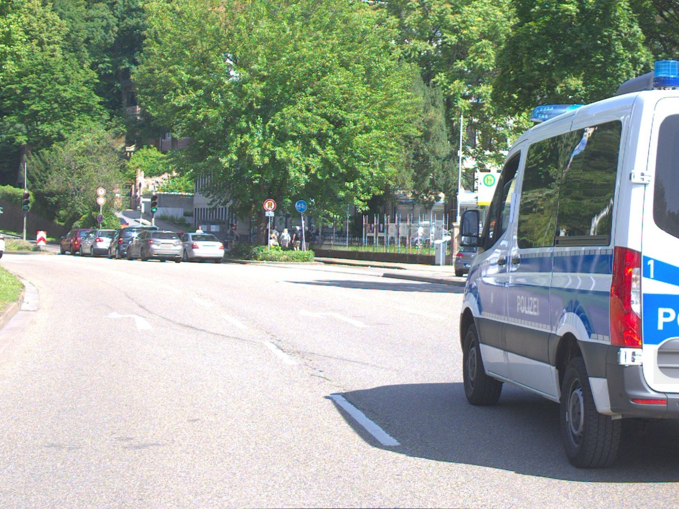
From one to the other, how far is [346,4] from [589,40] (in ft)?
135

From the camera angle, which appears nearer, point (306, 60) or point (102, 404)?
point (102, 404)

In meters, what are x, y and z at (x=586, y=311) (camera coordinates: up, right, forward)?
(-0.35, 1.52, 8.92)

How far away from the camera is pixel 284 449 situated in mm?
9818

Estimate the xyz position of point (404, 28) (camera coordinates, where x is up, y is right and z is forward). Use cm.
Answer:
(1152, 333, 7435)

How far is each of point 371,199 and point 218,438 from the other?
62.0 metres

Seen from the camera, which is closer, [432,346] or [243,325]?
[432,346]

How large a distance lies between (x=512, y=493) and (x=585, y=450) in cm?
92

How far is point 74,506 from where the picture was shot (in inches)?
306

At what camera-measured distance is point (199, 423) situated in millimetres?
11159

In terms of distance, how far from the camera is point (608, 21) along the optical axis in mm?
33055

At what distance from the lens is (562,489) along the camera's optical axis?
8408mm

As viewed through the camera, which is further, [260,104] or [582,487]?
[260,104]

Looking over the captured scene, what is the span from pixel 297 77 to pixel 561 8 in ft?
122

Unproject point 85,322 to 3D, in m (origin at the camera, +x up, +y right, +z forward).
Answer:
(-1.05, -3.97, 22.81)

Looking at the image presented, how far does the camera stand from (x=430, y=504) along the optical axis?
26.2 feet

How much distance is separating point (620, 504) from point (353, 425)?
3584 mm

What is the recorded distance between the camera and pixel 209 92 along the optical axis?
7066 cm

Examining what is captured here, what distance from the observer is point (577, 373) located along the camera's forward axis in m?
9.22

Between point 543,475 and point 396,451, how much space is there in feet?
4.36

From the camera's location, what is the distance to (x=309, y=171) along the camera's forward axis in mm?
69655

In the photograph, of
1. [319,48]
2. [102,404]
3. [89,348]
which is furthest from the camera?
[319,48]

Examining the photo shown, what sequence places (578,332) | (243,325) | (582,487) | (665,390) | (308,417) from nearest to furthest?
(665,390), (582,487), (578,332), (308,417), (243,325)
